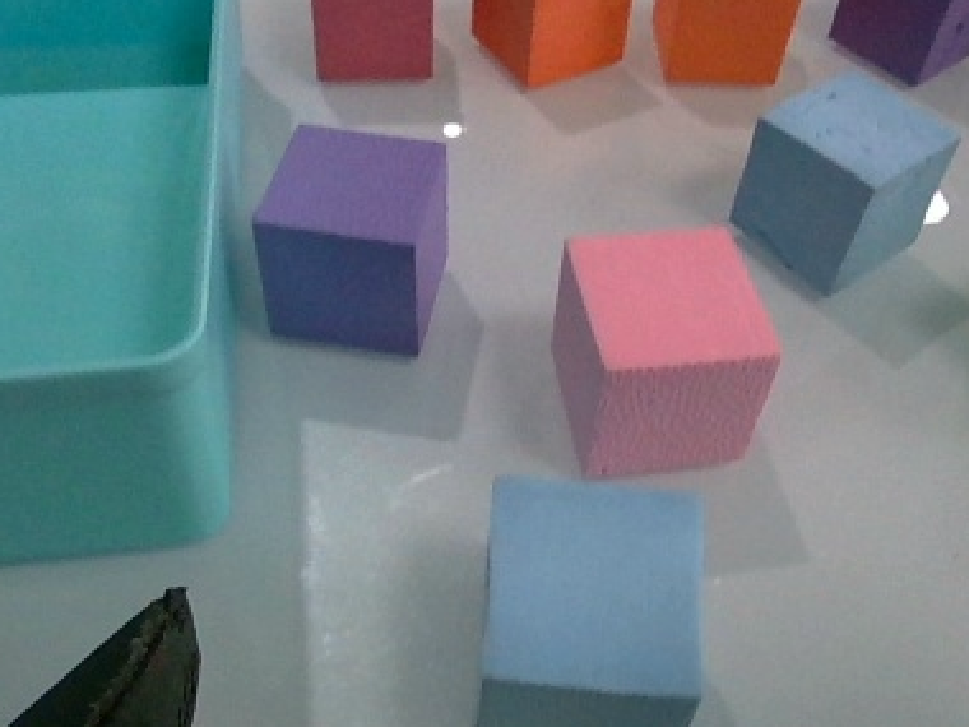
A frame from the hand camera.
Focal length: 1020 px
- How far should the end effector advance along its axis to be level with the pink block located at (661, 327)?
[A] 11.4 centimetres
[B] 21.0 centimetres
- B
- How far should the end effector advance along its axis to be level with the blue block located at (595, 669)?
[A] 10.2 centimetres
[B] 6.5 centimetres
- A
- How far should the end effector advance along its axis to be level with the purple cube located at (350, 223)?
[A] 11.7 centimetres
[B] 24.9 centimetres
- B
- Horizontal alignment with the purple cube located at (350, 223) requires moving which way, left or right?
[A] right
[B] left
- B
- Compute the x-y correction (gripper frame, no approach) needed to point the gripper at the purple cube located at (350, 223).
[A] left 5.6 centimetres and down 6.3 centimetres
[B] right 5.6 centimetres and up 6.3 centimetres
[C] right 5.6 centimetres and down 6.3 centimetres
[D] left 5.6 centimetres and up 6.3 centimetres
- A
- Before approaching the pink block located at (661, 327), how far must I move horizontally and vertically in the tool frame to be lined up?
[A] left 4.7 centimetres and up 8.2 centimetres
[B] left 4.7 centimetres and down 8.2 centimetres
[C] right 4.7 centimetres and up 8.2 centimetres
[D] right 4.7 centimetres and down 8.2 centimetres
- D
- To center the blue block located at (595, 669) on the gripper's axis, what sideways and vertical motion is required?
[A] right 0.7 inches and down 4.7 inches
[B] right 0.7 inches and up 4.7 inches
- A
